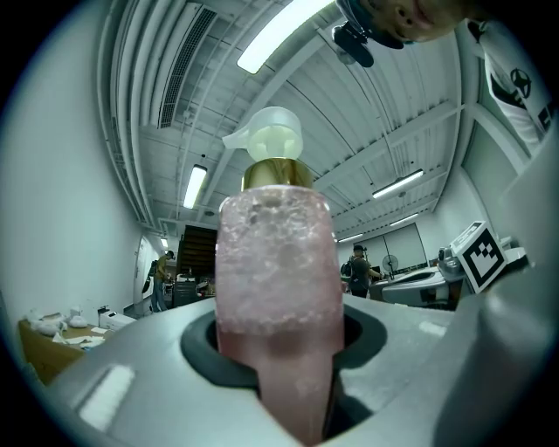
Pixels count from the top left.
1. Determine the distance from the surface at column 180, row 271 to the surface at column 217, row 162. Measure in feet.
The distance is about 12.1 feet.
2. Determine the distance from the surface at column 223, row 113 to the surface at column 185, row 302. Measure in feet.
The distance is about 11.5 feet.
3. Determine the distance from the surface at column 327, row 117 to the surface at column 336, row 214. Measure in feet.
The distance is about 9.7 feet.
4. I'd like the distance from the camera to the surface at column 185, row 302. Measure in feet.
7.5 feet or so.
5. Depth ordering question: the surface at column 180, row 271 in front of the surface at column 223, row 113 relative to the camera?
no
